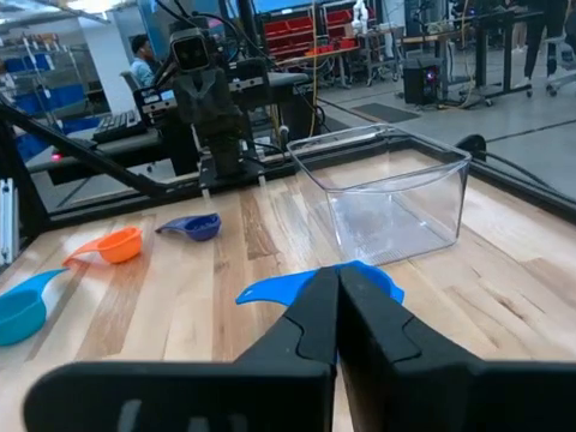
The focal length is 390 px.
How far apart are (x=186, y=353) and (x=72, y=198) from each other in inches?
27.40

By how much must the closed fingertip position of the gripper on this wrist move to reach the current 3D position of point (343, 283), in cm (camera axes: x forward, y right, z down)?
(-1.7, -0.1, -0.4)

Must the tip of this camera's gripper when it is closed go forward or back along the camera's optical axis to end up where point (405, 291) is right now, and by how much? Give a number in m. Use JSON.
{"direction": "forward", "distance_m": 0.262}

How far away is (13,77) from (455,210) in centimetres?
527.7

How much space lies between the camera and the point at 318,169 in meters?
0.777

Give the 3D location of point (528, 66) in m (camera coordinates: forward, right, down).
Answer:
(4.457, 2.816, -1.748)

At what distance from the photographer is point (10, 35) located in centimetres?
424.1

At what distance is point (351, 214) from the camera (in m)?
0.381

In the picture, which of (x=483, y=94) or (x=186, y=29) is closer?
(x=186, y=29)

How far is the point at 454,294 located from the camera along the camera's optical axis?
0.352m

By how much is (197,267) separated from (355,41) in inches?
200.04

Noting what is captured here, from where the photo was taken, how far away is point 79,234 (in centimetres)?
68.4

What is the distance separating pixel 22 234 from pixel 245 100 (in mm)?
479

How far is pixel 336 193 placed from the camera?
14.33 inches

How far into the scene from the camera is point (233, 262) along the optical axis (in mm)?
489

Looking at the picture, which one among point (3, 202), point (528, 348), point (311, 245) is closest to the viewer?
point (528, 348)

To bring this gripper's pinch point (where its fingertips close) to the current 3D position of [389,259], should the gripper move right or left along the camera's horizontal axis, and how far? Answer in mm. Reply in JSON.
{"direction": "right", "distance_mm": 97}

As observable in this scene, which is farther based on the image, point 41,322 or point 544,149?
point 544,149

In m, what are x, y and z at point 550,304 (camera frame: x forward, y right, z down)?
(0.318, 0.221, 0.074)

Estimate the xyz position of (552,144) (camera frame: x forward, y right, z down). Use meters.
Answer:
(3.159, 2.205, -0.595)

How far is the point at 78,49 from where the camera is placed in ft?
14.913

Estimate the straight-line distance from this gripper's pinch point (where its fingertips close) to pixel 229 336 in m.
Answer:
0.277

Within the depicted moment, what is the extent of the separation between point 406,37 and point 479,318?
16.536 feet

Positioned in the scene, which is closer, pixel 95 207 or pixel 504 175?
pixel 504 175

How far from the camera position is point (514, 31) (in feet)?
14.990

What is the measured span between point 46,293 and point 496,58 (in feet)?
18.636

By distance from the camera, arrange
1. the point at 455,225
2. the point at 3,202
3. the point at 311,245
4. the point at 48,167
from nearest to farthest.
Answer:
the point at 455,225 → the point at 311,245 → the point at 3,202 → the point at 48,167
